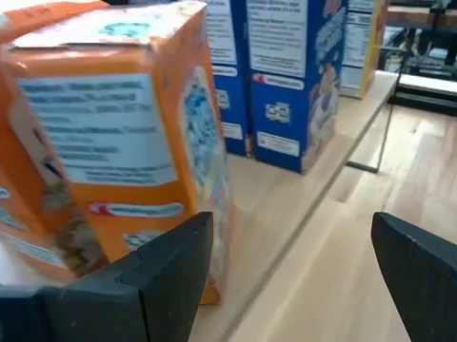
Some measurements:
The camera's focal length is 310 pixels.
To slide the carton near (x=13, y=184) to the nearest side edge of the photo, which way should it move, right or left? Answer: Left.
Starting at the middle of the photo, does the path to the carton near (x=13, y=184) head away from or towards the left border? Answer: Towards.
